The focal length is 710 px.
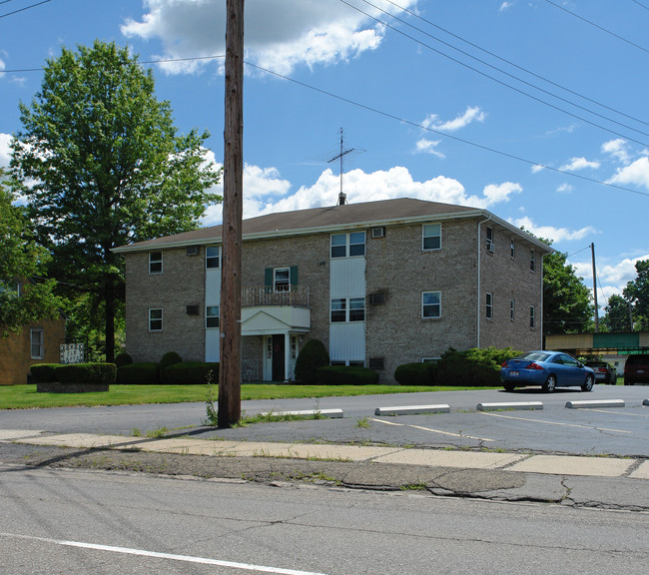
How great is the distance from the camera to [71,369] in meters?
25.5

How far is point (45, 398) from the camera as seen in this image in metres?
22.0

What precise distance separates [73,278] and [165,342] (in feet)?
26.6

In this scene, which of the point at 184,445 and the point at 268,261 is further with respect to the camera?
the point at 268,261

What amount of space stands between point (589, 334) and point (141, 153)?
33342mm

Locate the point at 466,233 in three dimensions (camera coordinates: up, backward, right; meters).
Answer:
(2.42, -31.47, 6.34)

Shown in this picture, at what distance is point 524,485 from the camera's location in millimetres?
7973

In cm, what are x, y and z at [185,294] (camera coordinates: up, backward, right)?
(-41, -3891, -767)

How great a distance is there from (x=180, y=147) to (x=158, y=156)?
5023 millimetres

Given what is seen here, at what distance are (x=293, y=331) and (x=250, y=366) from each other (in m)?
3.60

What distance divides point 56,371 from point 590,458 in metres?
20.5

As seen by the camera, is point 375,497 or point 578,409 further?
point 578,409

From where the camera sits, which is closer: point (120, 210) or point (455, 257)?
point (455, 257)

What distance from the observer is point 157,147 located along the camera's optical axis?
144 feet

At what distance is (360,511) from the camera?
7.00 metres

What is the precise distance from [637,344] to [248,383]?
3065 cm

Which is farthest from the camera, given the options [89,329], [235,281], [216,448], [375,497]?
[89,329]

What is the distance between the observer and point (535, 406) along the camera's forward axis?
16594 millimetres

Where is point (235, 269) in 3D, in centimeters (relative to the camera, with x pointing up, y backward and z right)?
(35, -1336, -169)

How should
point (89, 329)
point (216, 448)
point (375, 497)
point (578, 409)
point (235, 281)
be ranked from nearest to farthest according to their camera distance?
1. point (375, 497)
2. point (216, 448)
3. point (235, 281)
4. point (578, 409)
5. point (89, 329)

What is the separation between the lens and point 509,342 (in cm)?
3466

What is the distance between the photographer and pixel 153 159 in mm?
42812

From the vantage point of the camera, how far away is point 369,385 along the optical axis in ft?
94.9
